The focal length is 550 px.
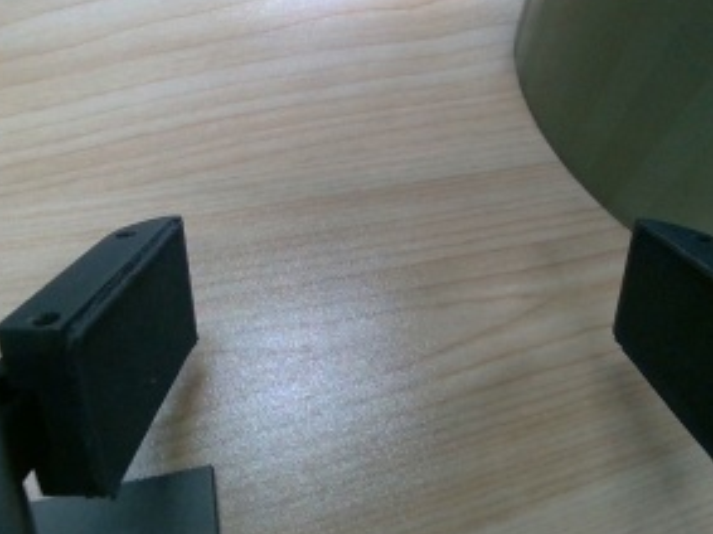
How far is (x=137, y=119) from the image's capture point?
145mm

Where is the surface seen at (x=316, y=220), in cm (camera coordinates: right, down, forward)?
(-1.0, -1.1, 13.5)

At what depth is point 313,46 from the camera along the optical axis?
0.548 feet

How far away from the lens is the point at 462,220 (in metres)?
0.139

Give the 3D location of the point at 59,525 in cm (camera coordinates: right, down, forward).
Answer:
(-5.1, 4.5, 9.6)

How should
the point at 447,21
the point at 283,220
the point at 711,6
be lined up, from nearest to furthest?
1. the point at 711,6
2. the point at 283,220
3. the point at 447,21

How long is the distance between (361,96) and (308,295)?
0.066 metres

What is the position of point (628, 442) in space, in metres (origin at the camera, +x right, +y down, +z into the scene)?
(0.058, 0.037, 0.114)

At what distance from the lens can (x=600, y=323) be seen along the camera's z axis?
0.128 metres

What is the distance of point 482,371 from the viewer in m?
0.119

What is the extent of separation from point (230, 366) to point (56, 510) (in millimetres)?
38

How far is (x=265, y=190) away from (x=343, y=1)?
0.083 metres

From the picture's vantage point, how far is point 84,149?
0.455 ft

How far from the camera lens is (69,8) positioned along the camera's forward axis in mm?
164

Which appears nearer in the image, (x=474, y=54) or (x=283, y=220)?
(x=283, y=220)

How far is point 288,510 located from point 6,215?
92 millimetres

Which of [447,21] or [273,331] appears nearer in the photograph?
[273,331]

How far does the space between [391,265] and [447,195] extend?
0.027 metres

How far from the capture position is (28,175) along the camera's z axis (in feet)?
0.438

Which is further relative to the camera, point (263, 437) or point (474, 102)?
point (474, 102)

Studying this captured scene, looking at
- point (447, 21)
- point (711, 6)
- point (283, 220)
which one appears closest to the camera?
point (711, 6)

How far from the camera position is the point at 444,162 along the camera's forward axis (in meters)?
0.149

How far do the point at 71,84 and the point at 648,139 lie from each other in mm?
148
